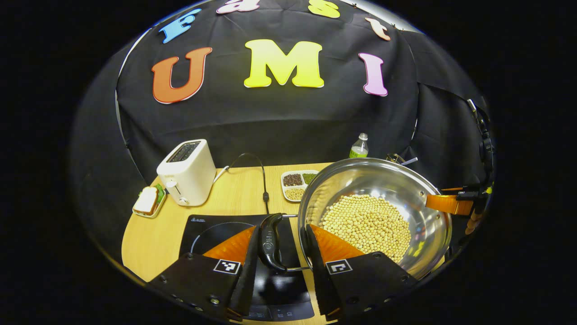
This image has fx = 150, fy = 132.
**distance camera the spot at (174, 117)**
roughly 16.9 inches

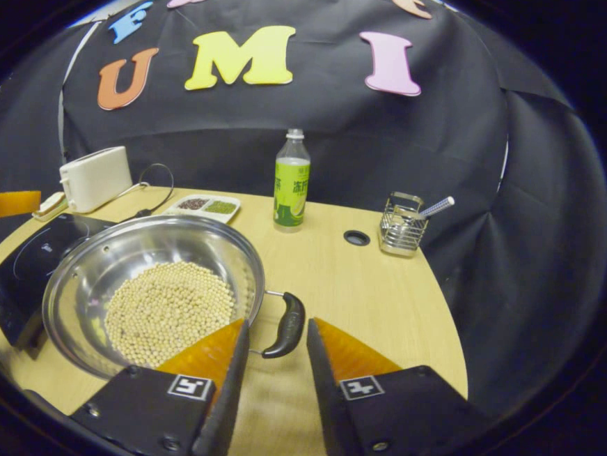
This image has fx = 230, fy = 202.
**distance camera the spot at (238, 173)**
roughly 26.3 inches

